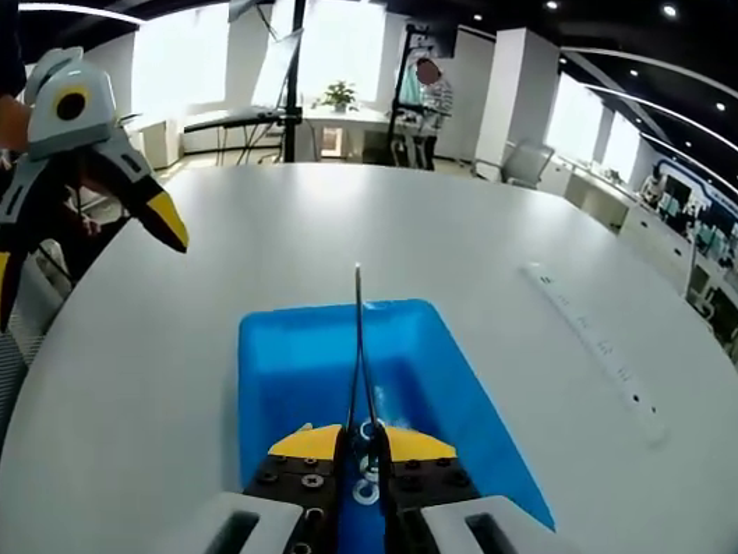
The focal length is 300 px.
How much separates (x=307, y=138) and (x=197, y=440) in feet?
7.806

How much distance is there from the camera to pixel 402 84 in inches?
61.33

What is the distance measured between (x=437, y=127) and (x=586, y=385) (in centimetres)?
222.8

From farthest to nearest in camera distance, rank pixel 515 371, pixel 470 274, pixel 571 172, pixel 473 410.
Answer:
1. pixel 571 172
2. pixel 470 274
3. pixel 515 371
4. pixel 473 410

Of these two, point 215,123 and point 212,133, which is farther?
point 212,133

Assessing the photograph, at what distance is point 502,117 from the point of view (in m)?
3.351

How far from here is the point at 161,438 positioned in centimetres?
12.9

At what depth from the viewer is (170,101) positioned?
303.0 cm

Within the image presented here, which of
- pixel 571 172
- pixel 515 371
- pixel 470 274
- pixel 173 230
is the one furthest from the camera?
pixel 571 172

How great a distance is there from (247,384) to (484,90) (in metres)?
4.935

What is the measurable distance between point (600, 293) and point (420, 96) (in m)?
1.663

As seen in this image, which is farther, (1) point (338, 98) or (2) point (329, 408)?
(1) point (338, 98)

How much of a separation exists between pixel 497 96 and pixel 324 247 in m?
4.400

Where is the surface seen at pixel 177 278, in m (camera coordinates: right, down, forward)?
(-0.196, -0.001, 0.258)

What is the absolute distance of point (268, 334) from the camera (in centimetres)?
16.4

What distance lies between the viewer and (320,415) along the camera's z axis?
16.6 cm

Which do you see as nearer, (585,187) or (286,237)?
(286,237)

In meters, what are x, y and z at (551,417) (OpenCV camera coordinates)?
(0.144, 0.107, 0.178)

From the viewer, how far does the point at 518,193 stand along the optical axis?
0.737 meters

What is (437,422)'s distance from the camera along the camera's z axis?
166 mm

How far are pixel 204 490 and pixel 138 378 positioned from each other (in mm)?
101

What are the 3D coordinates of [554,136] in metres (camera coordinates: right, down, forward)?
(2.960, -2.305, 3.653)

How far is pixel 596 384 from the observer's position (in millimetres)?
207
